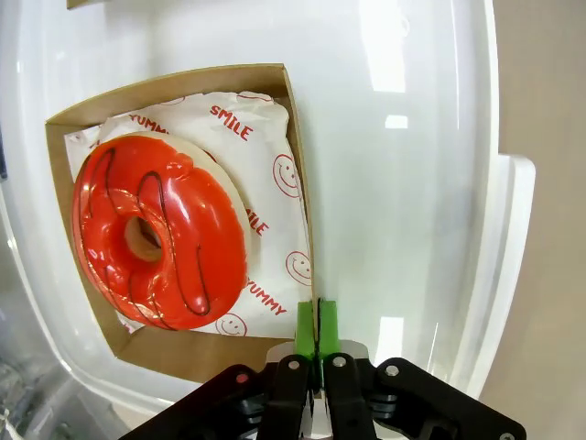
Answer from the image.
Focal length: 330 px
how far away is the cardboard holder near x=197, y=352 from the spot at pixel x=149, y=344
3.3 centimeters.

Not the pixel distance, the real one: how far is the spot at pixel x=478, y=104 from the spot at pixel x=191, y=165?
11.0 centimeters.

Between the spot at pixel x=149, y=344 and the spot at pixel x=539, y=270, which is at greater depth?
The spot at pixel x=149, y=344.

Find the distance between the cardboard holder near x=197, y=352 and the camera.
16.9 centimeters.

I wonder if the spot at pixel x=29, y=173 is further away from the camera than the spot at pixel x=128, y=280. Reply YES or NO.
YES.

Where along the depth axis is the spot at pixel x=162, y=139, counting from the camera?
11.8 centimeters.

